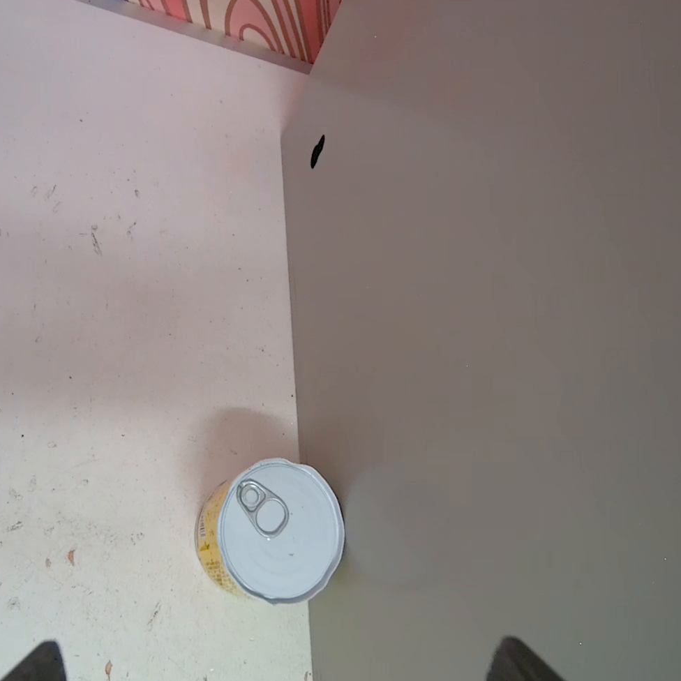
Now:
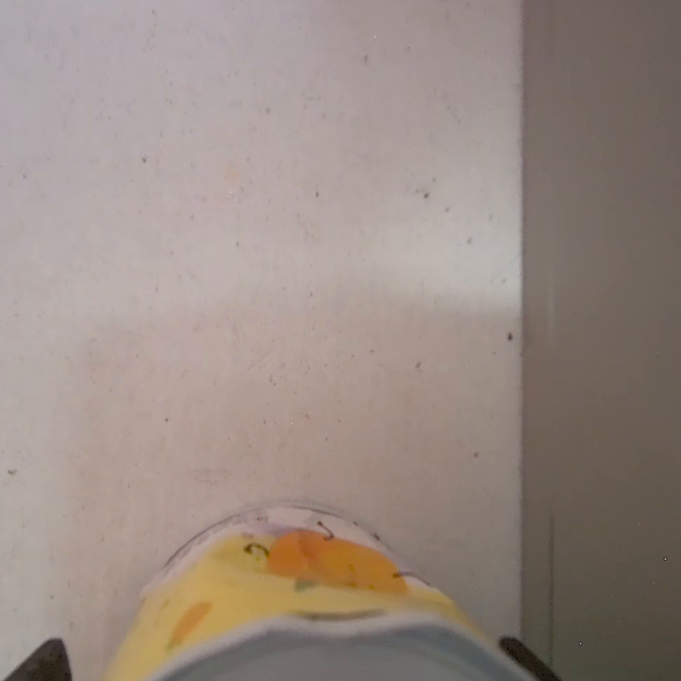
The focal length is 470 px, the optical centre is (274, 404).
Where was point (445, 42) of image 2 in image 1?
[266, 305]
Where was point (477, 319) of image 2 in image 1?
[281, 390]
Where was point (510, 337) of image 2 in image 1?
[291, 396]
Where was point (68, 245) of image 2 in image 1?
[143, 360]
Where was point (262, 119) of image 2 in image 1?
[208, 324]
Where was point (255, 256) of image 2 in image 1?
[207, 367]
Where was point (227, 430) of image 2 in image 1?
[198, 423]
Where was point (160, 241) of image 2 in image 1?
[175, 360]
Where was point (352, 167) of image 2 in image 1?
[238, 341]
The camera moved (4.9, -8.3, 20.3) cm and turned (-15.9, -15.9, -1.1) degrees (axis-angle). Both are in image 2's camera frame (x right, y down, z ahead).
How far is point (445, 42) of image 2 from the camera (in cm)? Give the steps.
Same point in image 1: (266, 305)
Lens distortion: small, but non-square pixels can throw off triangulation
Depth by eye ≈ 11.8 cm
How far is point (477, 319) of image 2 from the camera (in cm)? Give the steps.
Same point in image 1: (281, 390)
Lens distortion: small
With the camera's turn undone = (281, 390) rotated by (15.9, 15.9, 1.1) degrees = (422, 252)
Disparity in y = 252 − 319 = -67 px
Pixels from centre = 252 − 404 = -152 px
Depth = (focal length × move down − pixels from centre × move ahead) ÷ disparity = (470 × (-8.3) − (-152) × 20.3) ÷ (-67) = (-3901 − (-3085.6)) ÷ (-67) = -815.4 ÷ (-67) = 12.2 cm
